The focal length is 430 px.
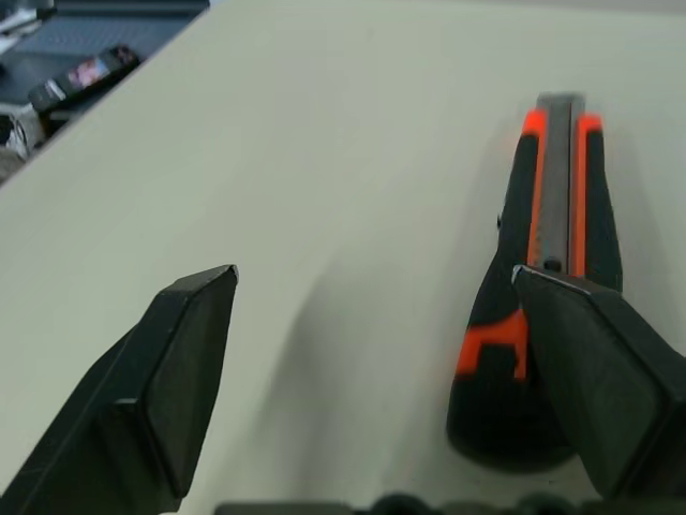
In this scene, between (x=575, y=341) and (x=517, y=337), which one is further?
(x=517, y=337)

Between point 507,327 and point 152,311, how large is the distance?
8.3 centimetres

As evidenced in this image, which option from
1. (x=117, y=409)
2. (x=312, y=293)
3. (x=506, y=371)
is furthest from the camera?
(x=312, y=293)

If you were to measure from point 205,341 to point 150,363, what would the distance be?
0.68 inches

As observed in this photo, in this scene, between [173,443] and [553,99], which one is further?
[553,99]

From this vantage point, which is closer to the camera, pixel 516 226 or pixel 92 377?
pixel 92 377

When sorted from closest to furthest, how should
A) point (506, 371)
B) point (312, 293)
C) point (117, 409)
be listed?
point (117, 409)
point (506, 371)
point (312, 293)

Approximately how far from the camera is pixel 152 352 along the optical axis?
64 mm

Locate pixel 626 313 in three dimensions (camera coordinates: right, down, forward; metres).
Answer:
(0.047, 0.009, 0.070)

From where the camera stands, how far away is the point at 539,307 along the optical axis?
89 mm

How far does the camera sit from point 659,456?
61mm

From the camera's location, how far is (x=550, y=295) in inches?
3.36

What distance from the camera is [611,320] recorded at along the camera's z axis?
6.9 cm

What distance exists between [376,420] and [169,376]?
0.075 metres

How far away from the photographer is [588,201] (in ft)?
0.454

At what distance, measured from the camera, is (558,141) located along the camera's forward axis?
16.0 centimetres

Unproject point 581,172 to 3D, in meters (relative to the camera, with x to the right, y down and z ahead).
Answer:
(0.083, -0.030, 0.148)

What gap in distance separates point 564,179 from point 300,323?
0.103 metres

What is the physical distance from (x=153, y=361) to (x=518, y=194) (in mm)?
121

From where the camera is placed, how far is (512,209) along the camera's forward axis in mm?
134

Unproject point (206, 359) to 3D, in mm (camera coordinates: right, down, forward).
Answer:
(-26, 19, 80)

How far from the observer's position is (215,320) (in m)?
0.087

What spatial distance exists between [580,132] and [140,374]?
171 millimetres
